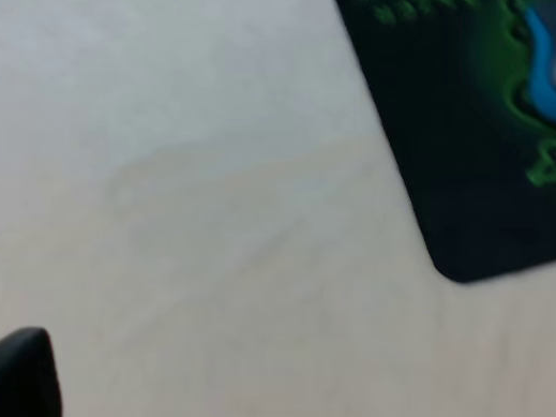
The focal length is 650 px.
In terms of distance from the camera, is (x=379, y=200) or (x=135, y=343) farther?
(x=379, y=200)

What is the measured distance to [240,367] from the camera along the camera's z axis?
34.2cm

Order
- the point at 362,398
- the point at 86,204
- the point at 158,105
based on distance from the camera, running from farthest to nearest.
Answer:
the point at 158,105 → the point at 86,204 → the point at 362,398

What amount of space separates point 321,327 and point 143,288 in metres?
0.100

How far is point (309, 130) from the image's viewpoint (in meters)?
0.402

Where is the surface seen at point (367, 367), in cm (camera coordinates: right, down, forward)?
(4.7, 8.3, 34.2)

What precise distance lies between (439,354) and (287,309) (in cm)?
8.4

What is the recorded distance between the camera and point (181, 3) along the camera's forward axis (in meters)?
0.442

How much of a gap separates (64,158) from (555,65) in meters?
0.295

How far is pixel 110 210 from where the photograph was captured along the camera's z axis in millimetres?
379

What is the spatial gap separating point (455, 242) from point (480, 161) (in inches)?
2.22

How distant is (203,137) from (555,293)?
0.727 feet

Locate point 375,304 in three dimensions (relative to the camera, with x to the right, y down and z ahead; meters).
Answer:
(0.053, 0.053, 0.355)

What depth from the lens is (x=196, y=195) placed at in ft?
1.257

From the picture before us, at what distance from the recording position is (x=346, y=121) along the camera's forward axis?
40.4cm

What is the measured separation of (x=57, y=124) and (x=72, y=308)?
0.117 m

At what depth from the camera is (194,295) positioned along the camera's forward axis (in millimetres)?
358

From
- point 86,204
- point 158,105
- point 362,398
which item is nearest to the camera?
point 362,398

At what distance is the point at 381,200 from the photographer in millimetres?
381

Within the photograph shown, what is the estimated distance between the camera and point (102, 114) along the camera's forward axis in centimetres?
40.6

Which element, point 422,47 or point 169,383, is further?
point 422,47

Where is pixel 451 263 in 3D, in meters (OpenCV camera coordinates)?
(0.097, 0.031, 0.365)

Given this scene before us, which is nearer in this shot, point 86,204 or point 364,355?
point 364,355
